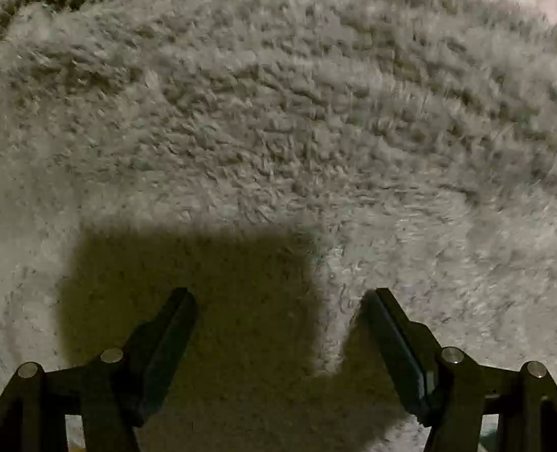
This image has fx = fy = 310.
Prompt: What's the distance to the point at <46, 293> from the camera position in centimetres? Number only.
Response: 10.6

Prompt: Give the depth of the point at <407, 289> relative to the camera. [centimetres] Number only.
Response: 10.7

Prompt: Where along the depth axis is the point at <441, 323>, counting from the camera in centimetres? Number only.
Response: 10.7

